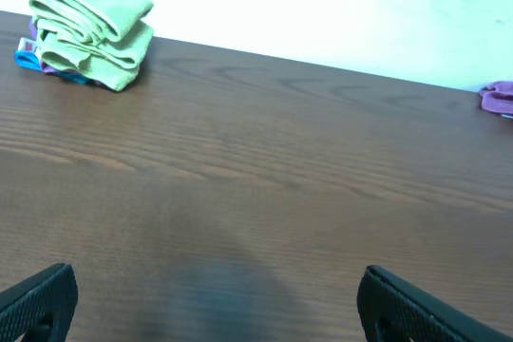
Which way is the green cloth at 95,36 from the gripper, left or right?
left
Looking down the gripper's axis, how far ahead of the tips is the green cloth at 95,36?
~33.0 centimetres
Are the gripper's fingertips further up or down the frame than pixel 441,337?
up
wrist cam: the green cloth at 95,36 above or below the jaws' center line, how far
5.5 centimetres up
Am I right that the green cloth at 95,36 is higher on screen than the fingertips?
yes
